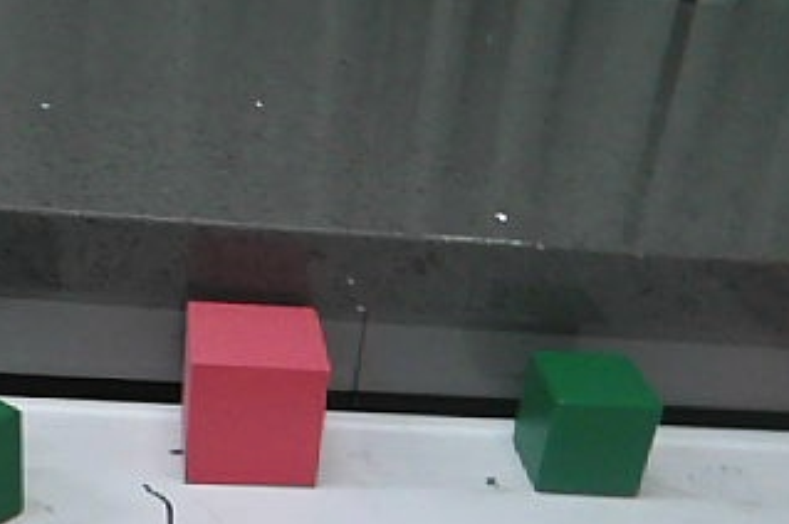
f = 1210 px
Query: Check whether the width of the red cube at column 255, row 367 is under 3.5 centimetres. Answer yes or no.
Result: no
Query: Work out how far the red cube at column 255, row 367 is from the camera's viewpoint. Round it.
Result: Estimated at 50 centimetres.
